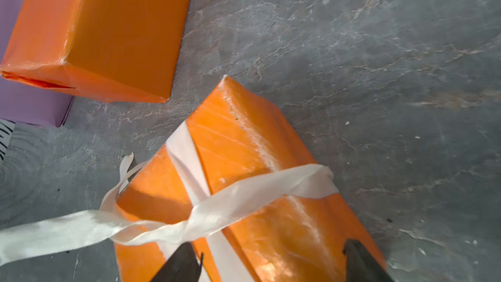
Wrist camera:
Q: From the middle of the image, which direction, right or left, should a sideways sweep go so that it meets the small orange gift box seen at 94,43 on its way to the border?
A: left
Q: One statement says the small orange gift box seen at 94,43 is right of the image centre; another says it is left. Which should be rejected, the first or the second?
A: the first
